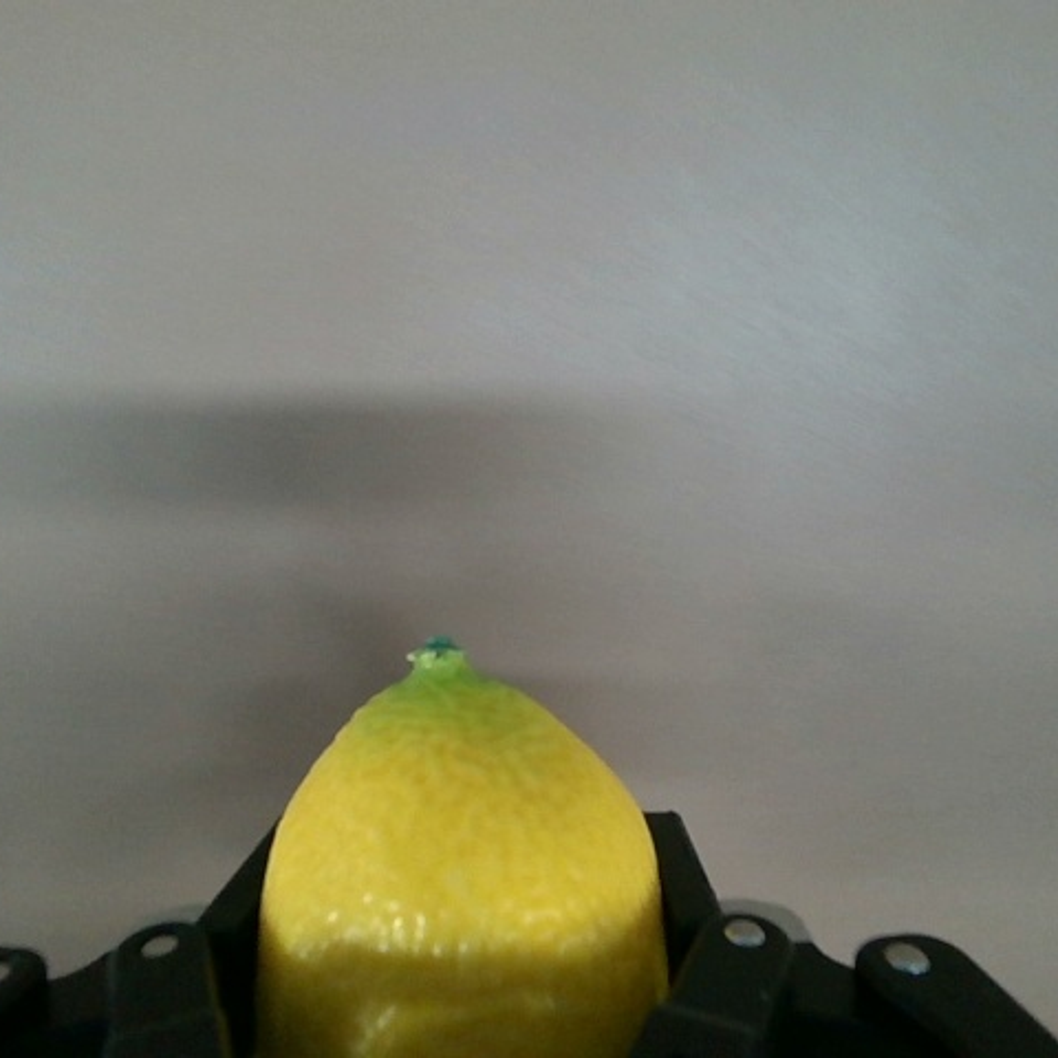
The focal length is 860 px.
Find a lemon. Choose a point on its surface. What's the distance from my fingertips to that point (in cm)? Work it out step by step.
Where the fingertips would meet: at (480, 843), depth ~ 16.4 cm
Lemon: at (459, 891), depth ~ 10.7 cm
Ahead = object depth - fingertip depth = 10.7 - 16.4 = -5.7 cm
Right of the fingertips ~ 0.1 cm
Down from the fingertips ~ -1.4 cm
Distance = sqrt(ahead**2 + right**2 + down**2) = sqrt((-5.7)**2 + 0.1**2 + (-1.4)**2) = 5.9 cm
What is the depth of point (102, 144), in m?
0.219
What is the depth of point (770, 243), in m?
0.219
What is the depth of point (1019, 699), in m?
0.241
